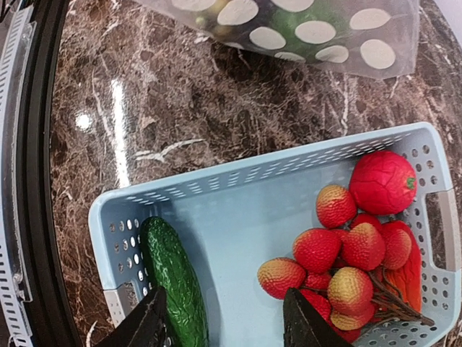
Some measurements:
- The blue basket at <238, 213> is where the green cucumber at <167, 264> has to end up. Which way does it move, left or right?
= right
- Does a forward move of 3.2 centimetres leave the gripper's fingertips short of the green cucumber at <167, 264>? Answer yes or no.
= Yes.
